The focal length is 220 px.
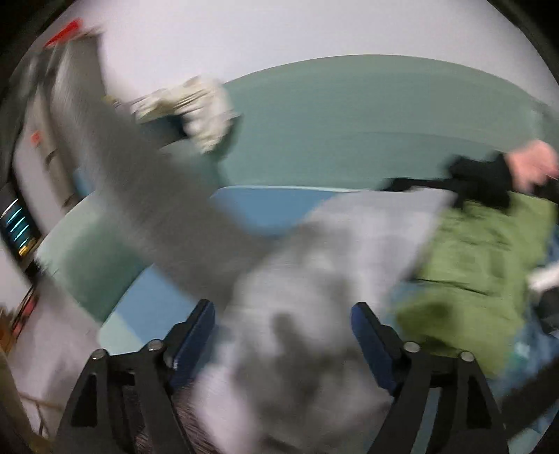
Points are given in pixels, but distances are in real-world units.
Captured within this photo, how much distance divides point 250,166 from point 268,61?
1.026 feet

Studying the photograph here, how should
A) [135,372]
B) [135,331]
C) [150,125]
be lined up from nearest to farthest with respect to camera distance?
[135,372] < [135,331] < [150,125]

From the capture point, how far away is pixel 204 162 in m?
0.57

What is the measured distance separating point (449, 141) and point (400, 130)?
0.358 ft

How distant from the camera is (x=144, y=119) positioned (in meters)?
0.42

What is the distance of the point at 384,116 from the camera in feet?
1.12

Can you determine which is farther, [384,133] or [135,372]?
[384,133]

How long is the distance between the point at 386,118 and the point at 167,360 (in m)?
0.48

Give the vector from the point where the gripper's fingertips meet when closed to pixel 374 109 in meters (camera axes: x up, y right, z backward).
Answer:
(0.301, 0.193, -0.215)

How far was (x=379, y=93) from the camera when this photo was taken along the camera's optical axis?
32.0 centimetres

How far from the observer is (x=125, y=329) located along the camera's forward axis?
1.059 ft

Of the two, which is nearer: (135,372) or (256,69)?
(135,372)

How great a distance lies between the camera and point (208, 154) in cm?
57.7

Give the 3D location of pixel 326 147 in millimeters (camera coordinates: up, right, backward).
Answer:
(209, 108, -441)

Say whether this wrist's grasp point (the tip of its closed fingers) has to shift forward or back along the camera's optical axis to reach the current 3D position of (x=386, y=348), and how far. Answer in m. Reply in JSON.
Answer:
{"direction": "back", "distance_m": 0.058}

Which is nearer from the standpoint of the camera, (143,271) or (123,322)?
(123,322)

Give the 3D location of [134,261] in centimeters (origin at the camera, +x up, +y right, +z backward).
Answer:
(-5.2, -35.8, -44.6)

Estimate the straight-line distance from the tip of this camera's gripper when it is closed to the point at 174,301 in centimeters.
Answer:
32.9

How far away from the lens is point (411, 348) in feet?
0.22

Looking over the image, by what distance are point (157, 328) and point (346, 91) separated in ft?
1.94

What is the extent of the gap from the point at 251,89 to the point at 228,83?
0.313 feet

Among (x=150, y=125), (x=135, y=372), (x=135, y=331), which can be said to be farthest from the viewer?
(x=150, y=125)

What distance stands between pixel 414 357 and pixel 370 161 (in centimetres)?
43.1

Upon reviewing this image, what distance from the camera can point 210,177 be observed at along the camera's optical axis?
0.60m

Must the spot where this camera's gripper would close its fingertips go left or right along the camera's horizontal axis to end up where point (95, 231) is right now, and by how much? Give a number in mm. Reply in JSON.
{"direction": "left", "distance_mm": 403}

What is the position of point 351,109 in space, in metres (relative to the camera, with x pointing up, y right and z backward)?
(0.273, 0.150, -0.367)

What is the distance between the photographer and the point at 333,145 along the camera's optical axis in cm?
43.0
